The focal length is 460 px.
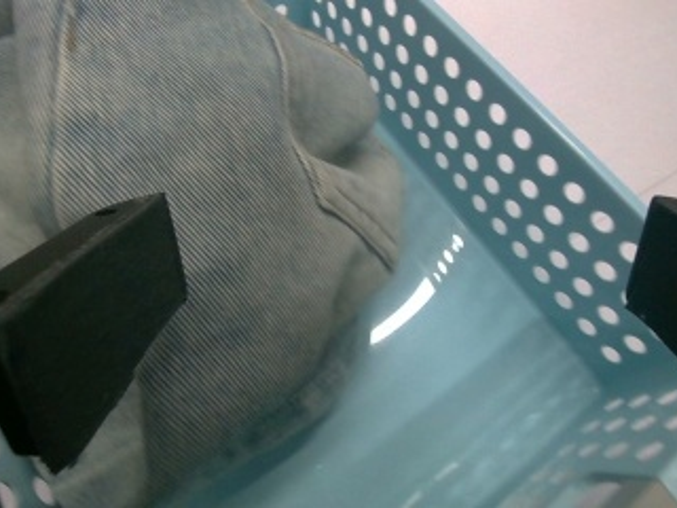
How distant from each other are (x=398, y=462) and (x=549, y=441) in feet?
0.22

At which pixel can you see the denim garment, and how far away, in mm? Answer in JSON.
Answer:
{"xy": [189, 159], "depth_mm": 111}

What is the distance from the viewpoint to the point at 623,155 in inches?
10.41

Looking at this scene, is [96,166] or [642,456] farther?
[642,456]

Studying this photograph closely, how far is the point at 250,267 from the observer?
0.11 m

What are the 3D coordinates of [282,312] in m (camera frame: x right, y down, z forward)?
(-0.014, 0.015, 0.119)

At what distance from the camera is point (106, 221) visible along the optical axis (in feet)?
0.24

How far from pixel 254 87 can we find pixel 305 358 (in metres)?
0.07

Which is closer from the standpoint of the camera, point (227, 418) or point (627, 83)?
point (227, 418)

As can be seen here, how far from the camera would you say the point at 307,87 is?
0.13 m

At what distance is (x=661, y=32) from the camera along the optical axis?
12.40 inches

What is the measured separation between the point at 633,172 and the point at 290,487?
0.25 metres

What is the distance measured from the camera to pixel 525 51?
29.9cm

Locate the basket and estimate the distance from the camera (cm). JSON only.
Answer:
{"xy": [515, 180], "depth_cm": 19.3}

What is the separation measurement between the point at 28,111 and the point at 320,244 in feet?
0.25

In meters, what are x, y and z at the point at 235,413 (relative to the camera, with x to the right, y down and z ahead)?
(-0.025, 0.040, 0.117)

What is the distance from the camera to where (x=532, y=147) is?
0.18 m

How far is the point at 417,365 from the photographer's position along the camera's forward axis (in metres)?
0.21

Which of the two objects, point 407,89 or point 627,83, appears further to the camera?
point 627,83
